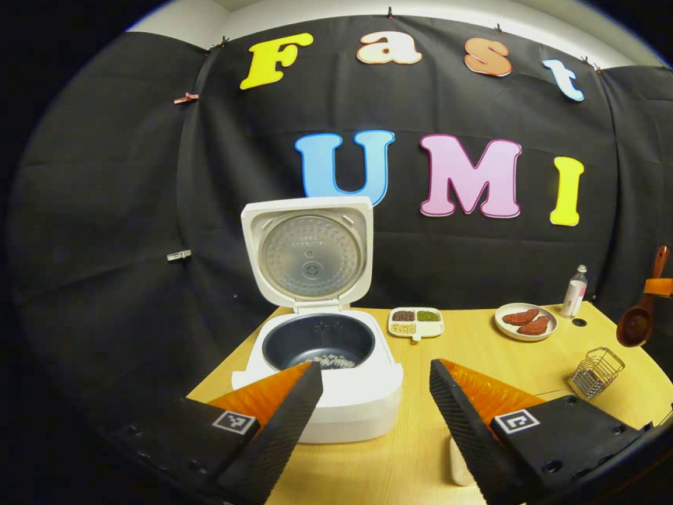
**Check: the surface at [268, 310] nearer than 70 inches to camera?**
yes

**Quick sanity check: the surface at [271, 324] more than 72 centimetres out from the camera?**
no

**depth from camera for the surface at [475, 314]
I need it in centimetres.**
about 69.0 centimetres

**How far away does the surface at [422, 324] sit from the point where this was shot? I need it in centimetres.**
about 66.3 centimetres

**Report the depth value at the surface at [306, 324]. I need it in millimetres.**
about 498 millimetres

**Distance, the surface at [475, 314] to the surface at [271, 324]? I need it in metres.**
about 0.623 metres

